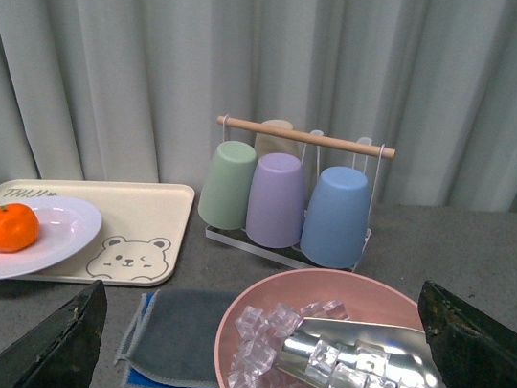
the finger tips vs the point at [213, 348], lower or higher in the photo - higher
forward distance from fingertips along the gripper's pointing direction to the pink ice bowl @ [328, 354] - 5.4 in
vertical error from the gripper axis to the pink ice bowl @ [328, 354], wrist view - 7.8 in down
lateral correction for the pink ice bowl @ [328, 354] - right
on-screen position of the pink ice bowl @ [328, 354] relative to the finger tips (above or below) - below
